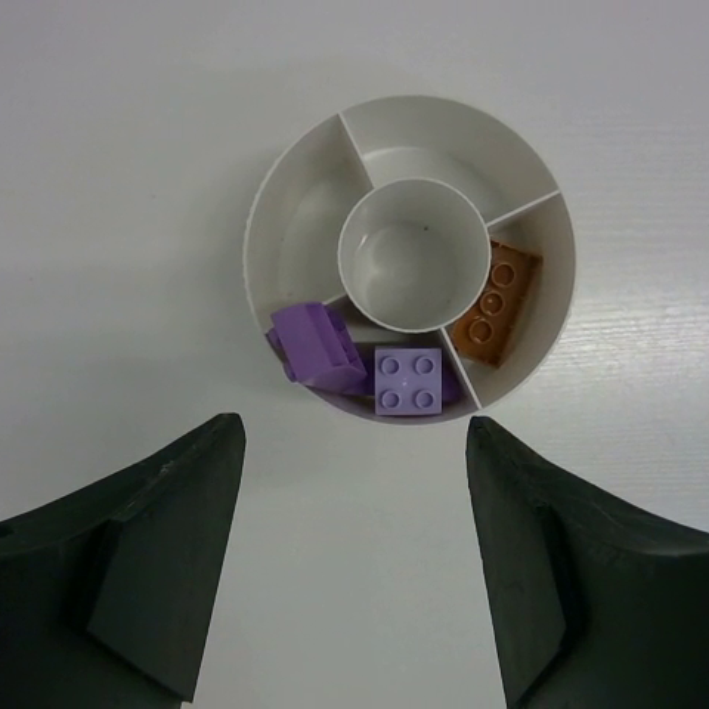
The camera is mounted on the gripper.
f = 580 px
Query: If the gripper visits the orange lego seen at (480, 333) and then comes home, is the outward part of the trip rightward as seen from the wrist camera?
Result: Yes.
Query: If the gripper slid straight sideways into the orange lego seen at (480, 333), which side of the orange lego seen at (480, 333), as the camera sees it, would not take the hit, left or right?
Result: Right.
